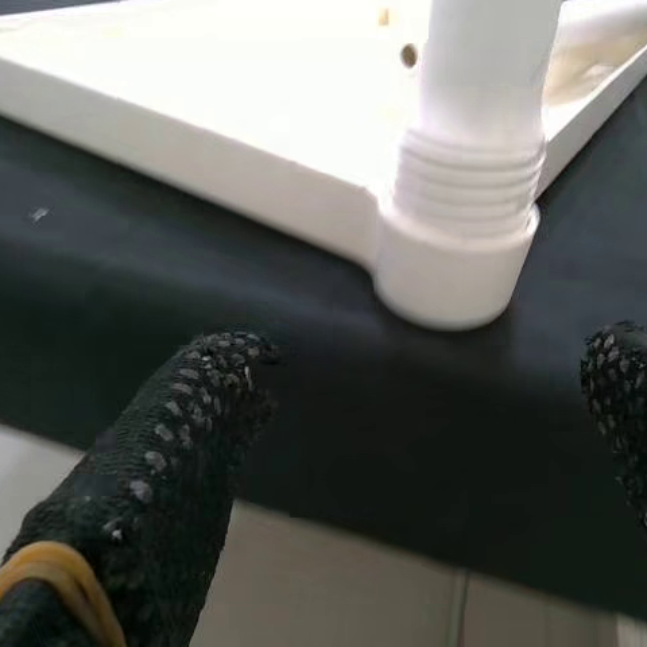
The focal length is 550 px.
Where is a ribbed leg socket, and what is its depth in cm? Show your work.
Position in the image: (464, 223)
Endpoints: (449, 329), (464, 149)
Size in the image = √((464 − 449)² + (329 − 149)²) = 181 px
True size ≈ 6.2 cm
Depth = focal length × true size ÷ size in the image = 550 × 6.2 ÷ 181 = 18.8 cm
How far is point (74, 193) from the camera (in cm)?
23.8
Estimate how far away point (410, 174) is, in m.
0.179
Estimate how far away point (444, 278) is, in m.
0.185
